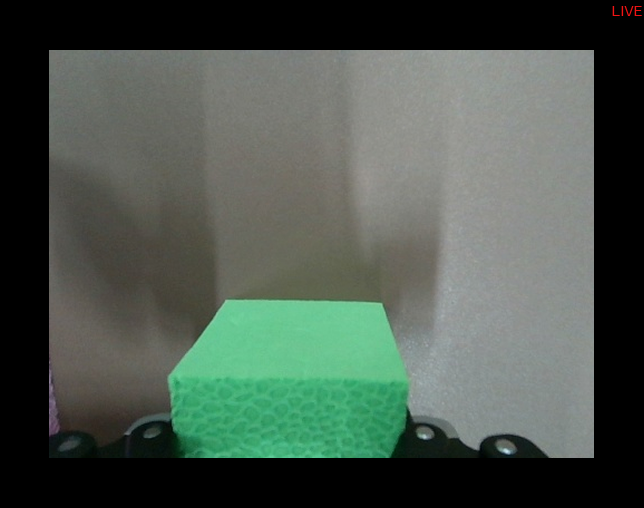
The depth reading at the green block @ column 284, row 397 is 4 in.
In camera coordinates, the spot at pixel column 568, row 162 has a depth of 6 in.
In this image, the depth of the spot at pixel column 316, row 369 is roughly 4 in.
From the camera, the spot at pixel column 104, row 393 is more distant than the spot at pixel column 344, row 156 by 1 in.
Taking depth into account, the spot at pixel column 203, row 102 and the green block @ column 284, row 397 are 4 in apart.
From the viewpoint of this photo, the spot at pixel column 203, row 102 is 6 in away.
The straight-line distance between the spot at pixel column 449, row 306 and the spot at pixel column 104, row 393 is 6 in.
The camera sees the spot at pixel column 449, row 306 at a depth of 6 in.
